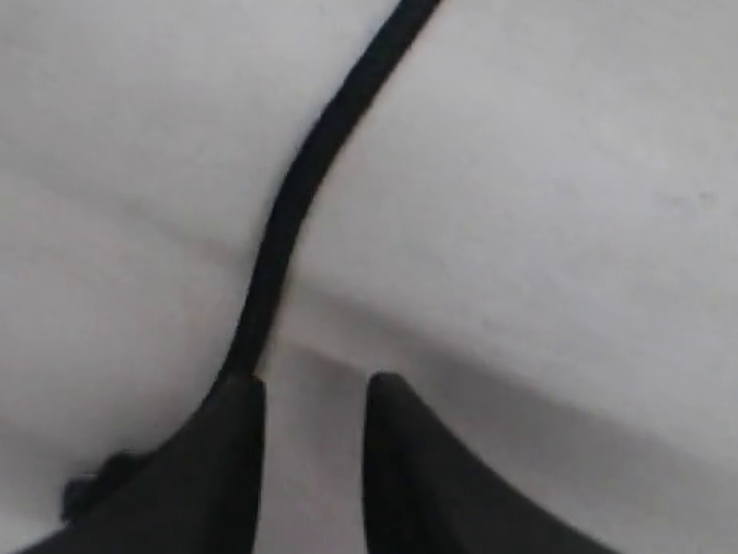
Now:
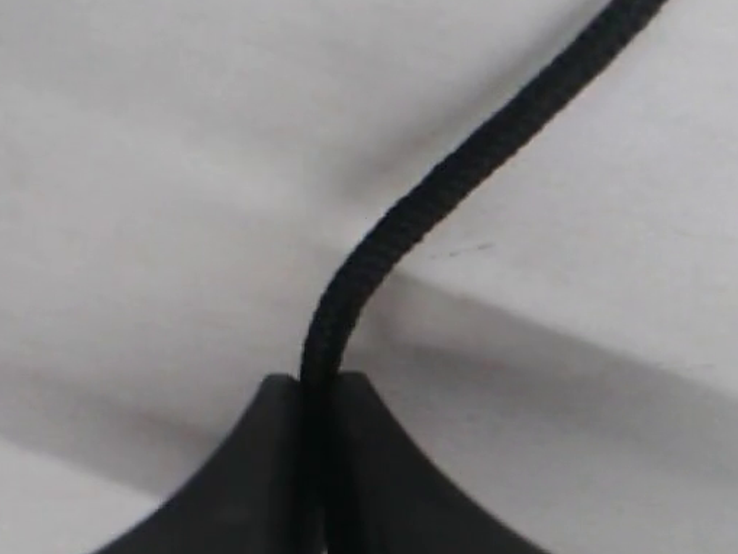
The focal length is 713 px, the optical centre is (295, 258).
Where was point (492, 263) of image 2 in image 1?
[696, 218]
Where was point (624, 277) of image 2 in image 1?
out of view
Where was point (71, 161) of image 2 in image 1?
[307, 102]
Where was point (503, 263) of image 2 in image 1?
[706, 219]
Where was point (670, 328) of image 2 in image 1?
out of view
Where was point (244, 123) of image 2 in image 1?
[479, 76]
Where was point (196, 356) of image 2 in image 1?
[397, 298]
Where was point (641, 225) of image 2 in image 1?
out of view
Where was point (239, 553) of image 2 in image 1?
on the gripper
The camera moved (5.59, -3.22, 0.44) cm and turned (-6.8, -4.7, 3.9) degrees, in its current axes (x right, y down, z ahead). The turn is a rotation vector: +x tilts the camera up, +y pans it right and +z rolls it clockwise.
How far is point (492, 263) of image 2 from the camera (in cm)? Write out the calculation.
In image 1: (696, 218)
Lens distortion: small
With the camera's turn undone = (696, 218) rotated by (6.8, 4.7, -3.9) degrees = (778, 96)
Parallax in x = 778 - 492 = 286 px
Pixels from centre = 778 - 295 = 483 px
Depth = (focal length × move right - pixels from centre × move ahead) / parallax = (713 × 5.59 - 483 × 0.44) / 286 = (3985.67 - 212.52) / 286 = 3773.15 / 286 = 13.2 cm
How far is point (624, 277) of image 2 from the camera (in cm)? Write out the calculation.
In image 1: out of view, so can't triangulate
Estimated depth ≈ 13.2 cm
